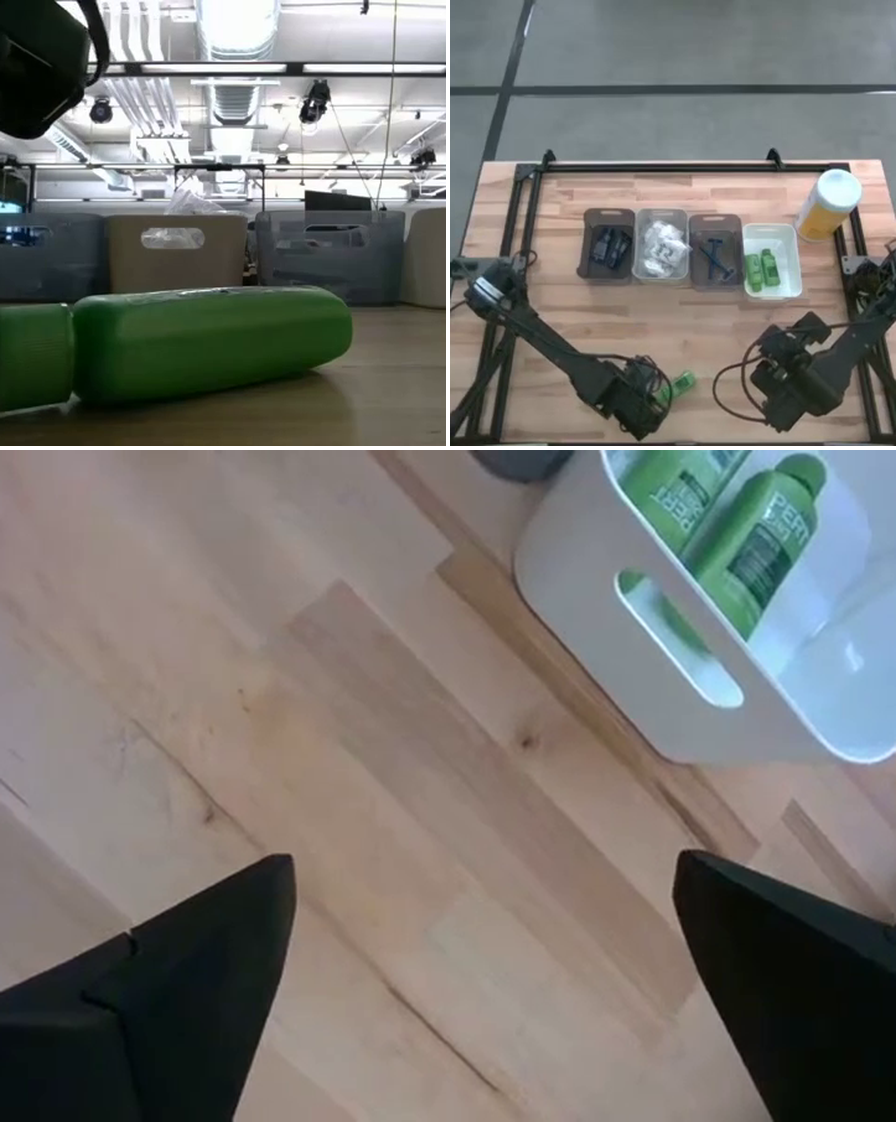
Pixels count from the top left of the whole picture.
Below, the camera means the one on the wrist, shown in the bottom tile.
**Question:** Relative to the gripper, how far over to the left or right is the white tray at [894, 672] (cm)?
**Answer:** 14 cm right.

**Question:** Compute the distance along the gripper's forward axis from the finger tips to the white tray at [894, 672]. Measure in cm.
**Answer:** 11 cm or so.

